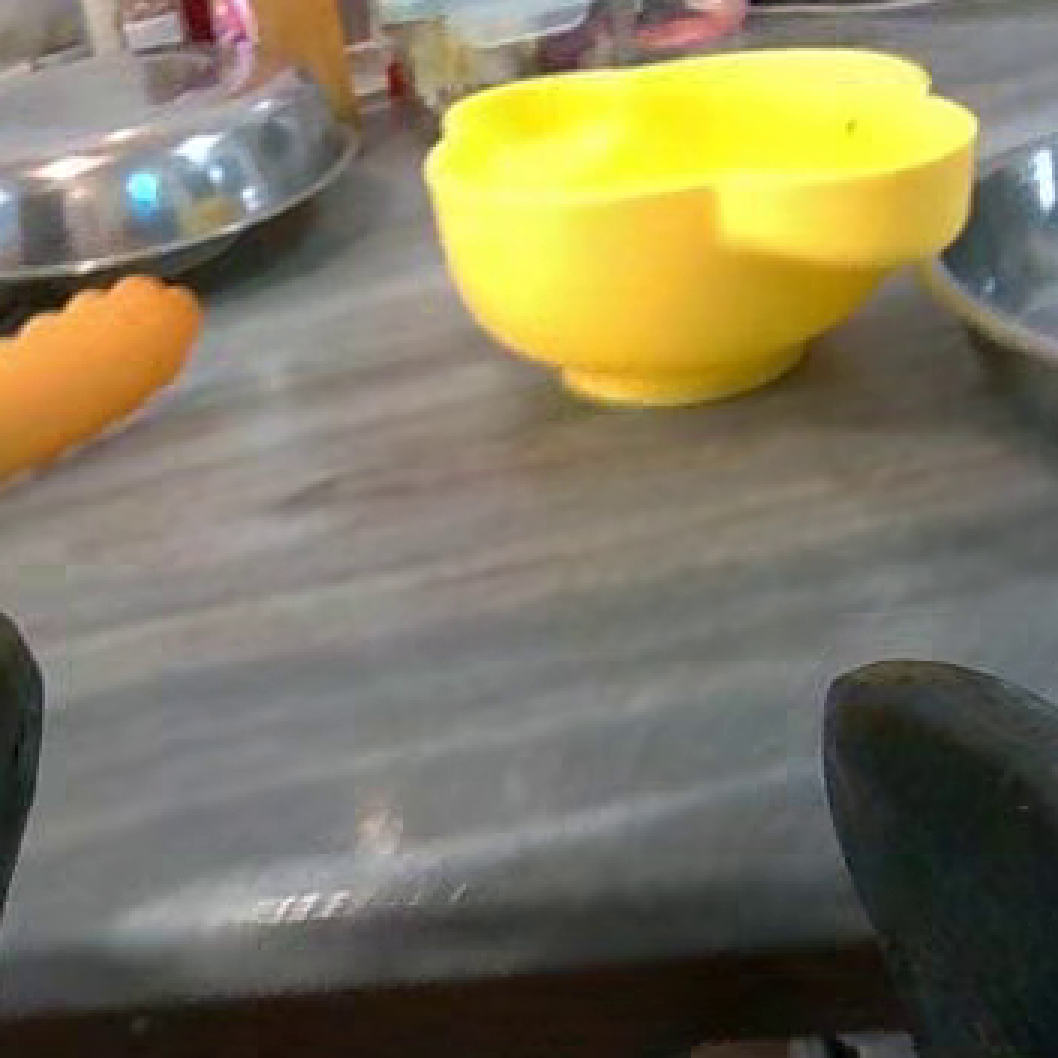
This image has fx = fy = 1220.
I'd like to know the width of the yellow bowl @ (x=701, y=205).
10.3 centimetres, roughly.

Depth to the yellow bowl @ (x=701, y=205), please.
22.5 centimetres from the camera.

